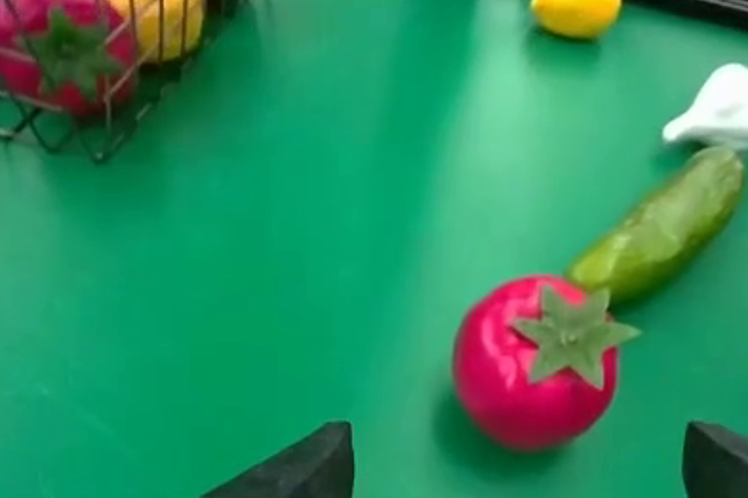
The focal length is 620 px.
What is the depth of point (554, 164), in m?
0.39
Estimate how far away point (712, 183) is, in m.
0.34
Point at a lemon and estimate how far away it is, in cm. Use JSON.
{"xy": [183, 31], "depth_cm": 36.7}
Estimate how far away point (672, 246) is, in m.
0.31
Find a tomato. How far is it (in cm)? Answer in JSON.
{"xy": [539, 337], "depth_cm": 23.0}
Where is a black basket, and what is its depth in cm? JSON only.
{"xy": [31, 94], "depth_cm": 32.1}
